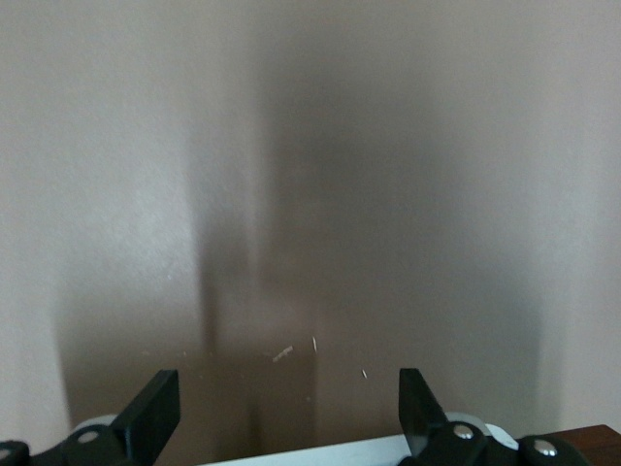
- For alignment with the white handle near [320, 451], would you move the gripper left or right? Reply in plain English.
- Relative to the gripper, the white handle near [320, 451] is on the right.
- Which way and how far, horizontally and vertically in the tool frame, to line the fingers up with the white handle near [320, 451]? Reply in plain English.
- The in-plane displacement from the gripper axis to the white handle near [320, 451] amounts to 1.4 cm to the right and 4.7 cm down.
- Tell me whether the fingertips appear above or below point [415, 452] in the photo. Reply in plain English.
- In the photo, the fingertips are above point [415, 452].
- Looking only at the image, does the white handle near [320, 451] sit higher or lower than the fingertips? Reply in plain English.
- In the image, the white handle near [320, 451] appears lower than the fingertips.
